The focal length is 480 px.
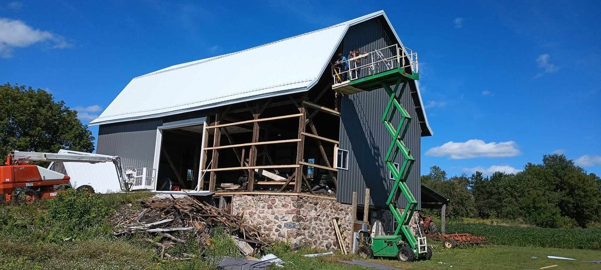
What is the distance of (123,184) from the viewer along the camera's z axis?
2281 cm

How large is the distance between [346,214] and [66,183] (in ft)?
38.2

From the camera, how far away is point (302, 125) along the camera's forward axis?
18.2 m

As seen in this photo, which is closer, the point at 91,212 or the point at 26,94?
the point at 91,212

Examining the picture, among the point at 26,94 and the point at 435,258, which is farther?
the point at 26,94

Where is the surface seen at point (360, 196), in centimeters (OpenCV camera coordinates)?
(250, 256, 2008)

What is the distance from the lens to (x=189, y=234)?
15.1 meters

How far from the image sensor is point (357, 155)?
20156mm

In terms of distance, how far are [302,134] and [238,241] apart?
4.65m

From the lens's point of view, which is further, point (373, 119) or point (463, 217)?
point (463, 217)

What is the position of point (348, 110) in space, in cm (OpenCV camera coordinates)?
(199, -101, 2002)

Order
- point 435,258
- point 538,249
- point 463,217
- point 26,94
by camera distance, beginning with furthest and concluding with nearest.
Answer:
point 463,217, point 26,94, point 538,249, point 435,258

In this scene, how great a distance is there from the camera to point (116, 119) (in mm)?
25250

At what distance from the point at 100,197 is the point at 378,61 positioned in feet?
37.7

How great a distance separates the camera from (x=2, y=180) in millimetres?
17938

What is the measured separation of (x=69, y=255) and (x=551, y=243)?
2920 centimetres

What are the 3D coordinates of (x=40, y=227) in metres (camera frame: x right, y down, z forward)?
(-7.81, 2.78, 14.49)

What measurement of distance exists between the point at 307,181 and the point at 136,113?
11099mm

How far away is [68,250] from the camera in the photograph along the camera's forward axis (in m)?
11.9

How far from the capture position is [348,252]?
1886 cm

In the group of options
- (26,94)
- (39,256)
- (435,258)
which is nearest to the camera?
(39,256)

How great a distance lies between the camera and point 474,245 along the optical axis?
2614cm

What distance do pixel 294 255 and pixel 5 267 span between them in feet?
27.9
